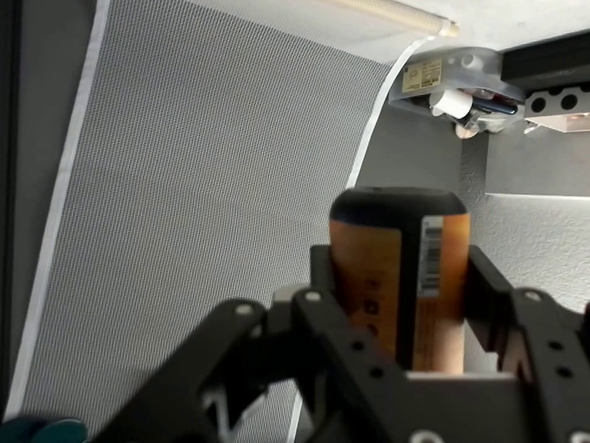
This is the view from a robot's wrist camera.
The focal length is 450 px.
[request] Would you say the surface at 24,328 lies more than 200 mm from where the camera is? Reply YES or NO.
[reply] YES
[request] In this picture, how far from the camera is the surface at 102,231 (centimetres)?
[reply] around 42.5 cm
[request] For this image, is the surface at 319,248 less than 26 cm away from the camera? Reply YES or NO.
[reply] YES
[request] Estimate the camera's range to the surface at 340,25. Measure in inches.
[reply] around 18.2 in
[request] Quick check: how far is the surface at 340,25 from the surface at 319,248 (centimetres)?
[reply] around 37.0 cm
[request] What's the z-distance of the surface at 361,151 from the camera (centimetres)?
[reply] around 56.0 cm
